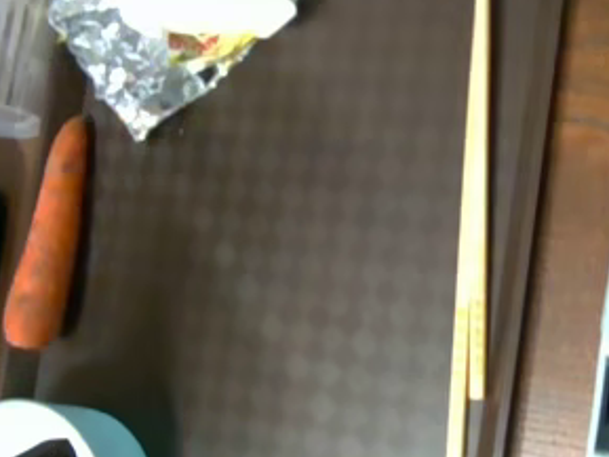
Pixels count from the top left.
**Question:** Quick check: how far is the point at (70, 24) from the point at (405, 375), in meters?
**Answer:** ~0.283 m

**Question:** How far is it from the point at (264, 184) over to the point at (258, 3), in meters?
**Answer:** ~0.093 m

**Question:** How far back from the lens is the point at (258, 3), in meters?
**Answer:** ~0.366 m

